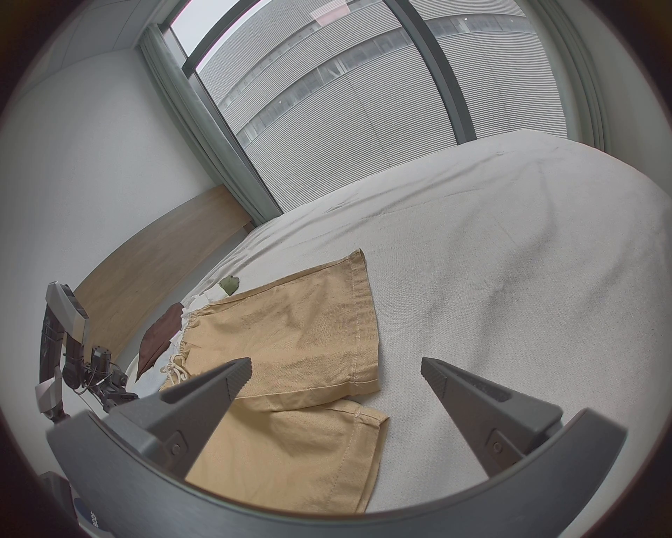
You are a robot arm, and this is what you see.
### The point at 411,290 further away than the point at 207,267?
Nope

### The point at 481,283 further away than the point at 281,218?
Nope

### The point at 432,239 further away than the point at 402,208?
Nope

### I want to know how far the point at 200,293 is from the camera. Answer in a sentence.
The point at 200,293 appears at a camera distance of 73.3 centimeters.

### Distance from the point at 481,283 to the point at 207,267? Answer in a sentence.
Going straight from the point at 207,267 to the point at 481,283 covers 137.4 centimeters.

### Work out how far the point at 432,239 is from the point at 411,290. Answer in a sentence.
The point at 432,239 and the point at 411,290 are 10.3 centimeters apart.

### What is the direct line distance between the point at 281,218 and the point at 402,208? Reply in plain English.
Straight-line distance, the point at 281,218 to the point at 402,208: 96.6 centimeters.

